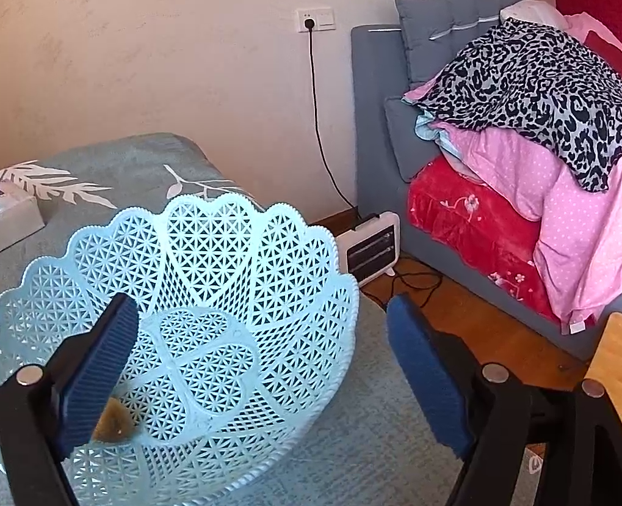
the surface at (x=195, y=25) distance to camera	981 millimeters.
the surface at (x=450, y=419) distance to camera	75 millimeters.
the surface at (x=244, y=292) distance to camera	244 millimeters.
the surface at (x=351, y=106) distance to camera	1463 millimeters.
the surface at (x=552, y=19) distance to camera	1394 millimeters.
